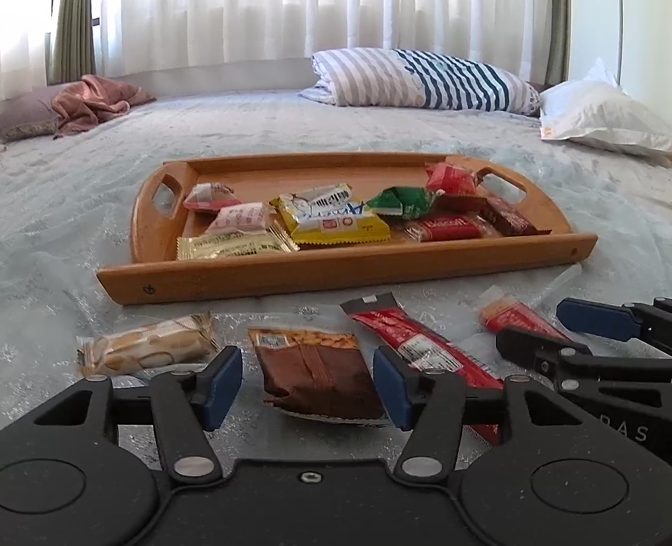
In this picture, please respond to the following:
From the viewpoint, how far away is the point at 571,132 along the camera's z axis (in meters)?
0.855

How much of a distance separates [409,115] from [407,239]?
2.841 feet

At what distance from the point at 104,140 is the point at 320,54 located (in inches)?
35.51

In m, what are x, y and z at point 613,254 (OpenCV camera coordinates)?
(0.263, -0.015, 0.298)

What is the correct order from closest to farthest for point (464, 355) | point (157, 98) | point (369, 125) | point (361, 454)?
point (361, 454) → point (464, 355) → point (369, 125) → point (157, 98)

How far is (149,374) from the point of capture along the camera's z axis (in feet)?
0.524

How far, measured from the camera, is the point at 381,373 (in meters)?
0.123

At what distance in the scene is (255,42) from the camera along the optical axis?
1.433m

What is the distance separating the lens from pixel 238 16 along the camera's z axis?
1.357m

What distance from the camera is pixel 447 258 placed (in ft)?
0.814

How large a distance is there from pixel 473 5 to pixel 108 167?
1757mm

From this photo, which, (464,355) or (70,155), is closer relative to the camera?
(464,355)

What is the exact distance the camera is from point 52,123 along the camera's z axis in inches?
33.02

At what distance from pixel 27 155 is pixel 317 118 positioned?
0.688 meters

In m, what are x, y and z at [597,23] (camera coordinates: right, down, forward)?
(1.160, -1.055, 1.123)

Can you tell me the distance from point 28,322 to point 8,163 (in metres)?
0.687

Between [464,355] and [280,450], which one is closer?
[280,450]

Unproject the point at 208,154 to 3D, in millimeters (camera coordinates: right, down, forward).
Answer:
(-179, -169, 511)

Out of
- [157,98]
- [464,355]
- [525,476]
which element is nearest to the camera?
[525,476]

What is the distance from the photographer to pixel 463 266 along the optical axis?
0.254 m

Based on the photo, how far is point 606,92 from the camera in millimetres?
865

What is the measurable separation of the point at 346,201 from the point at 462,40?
169.2 centimetres

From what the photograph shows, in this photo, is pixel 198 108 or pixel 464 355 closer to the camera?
pixel 464 355
